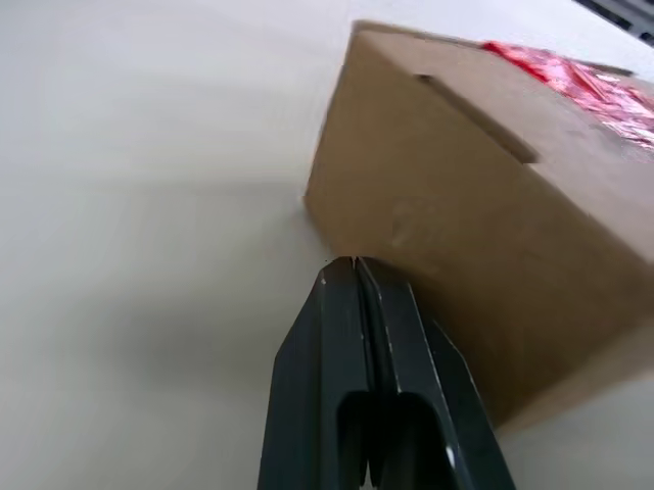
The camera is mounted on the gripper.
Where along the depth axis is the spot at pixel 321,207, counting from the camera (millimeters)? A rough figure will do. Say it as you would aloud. one hundred fourteen millimetres
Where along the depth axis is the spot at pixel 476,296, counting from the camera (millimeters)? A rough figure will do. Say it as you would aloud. seventy millimetres
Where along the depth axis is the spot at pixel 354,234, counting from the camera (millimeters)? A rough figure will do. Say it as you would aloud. one hundred four millimetres
